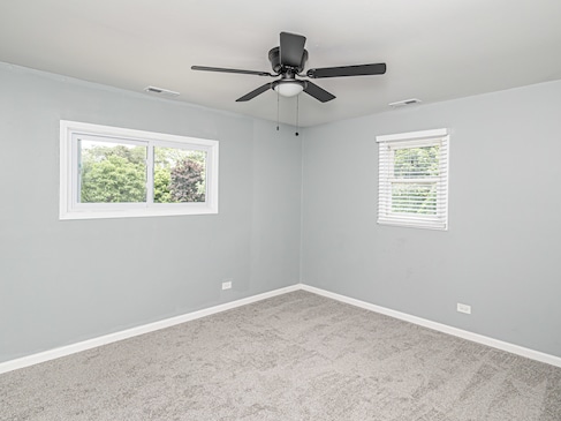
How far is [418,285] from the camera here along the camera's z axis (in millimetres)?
3800

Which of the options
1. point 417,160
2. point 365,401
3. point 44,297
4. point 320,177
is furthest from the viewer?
point 320,177

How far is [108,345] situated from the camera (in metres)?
3.28

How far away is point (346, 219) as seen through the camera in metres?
4.54

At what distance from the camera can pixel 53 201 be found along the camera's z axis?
3017 millimetres

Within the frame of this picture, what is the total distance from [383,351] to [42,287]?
307cm

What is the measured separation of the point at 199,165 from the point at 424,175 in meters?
2.63

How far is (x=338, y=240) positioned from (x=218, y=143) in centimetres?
204

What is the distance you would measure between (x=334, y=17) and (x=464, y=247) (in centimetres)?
263

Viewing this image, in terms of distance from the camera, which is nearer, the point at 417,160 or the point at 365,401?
the point at 365,401

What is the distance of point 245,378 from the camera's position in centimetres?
268

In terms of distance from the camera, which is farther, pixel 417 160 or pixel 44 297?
pixel 417 160

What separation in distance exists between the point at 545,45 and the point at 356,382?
2719 mm

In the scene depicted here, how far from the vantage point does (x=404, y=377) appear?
2.68 metres

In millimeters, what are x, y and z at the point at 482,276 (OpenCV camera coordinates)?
(1994, 648, 3296)

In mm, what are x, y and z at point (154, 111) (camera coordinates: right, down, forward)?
(-1317, -1043, 3607)

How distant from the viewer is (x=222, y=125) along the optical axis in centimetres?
416

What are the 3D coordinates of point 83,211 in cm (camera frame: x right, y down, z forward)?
(-185, 1, 325)

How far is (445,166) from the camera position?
11.7ft

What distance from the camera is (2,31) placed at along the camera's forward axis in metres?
2.20

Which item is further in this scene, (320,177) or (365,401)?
(320,177)

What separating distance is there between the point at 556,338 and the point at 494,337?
1.62 feet

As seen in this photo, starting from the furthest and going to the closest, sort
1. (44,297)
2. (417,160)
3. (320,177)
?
1. (320,177)
2. (417,160)
3. (44,297)
